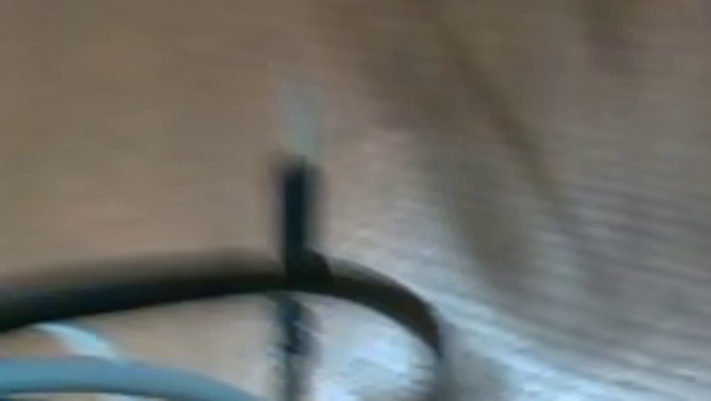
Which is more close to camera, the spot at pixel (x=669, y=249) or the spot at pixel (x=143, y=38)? spot at pixel (x=669, y=249)
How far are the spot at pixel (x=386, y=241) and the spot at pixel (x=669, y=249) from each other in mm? 70
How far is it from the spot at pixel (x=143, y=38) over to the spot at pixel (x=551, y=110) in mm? 126
